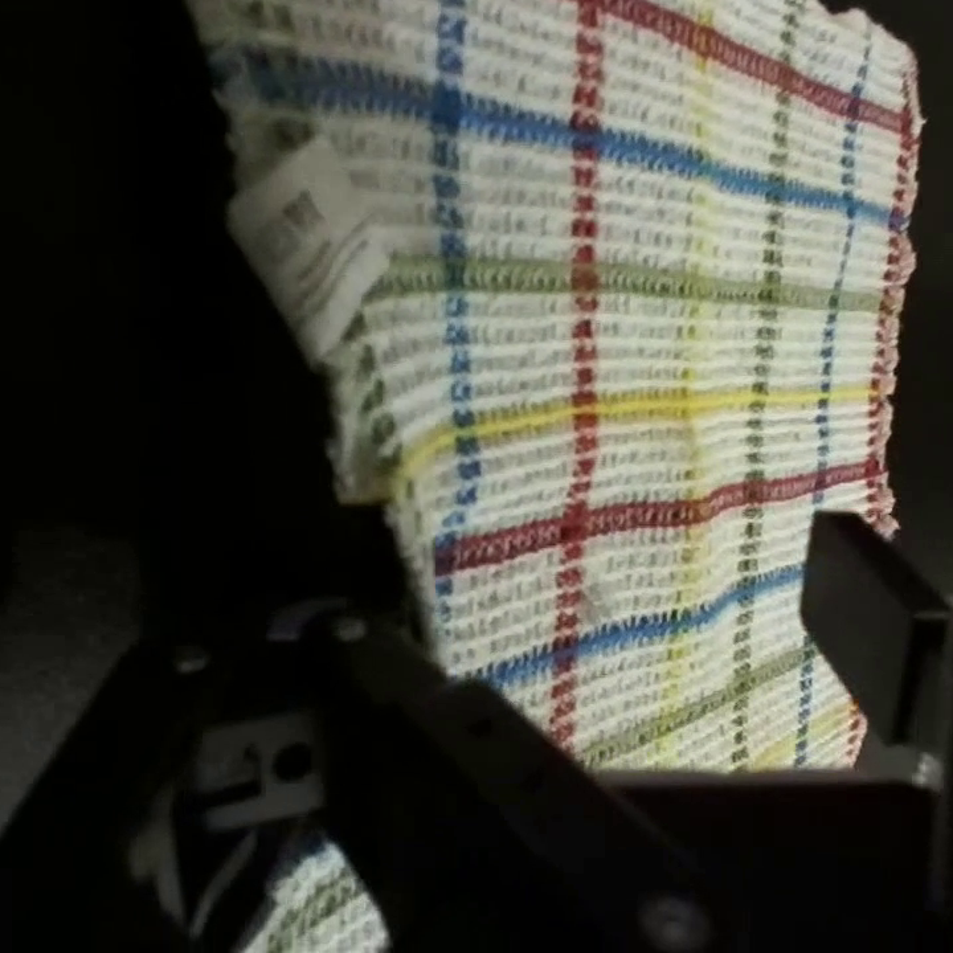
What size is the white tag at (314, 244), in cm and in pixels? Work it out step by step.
Real span ≈ 2.5 cm
Endpoints: (270, 172), (355, 311)
Span in the image = √((355 - 270)² + (311 - 172)²) = 163 px
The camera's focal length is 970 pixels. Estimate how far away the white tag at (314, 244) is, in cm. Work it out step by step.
Depth = focal length · real span / span in the image = 970 · 2.5 / 163 = 14.9 cm
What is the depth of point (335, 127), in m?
0.156
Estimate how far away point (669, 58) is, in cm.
21.8
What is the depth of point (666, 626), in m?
0.239
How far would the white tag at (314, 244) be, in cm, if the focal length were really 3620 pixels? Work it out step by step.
Depth = focal length · real span / span in the image = 3620 · 2.5 / 163 = 55.5 cm
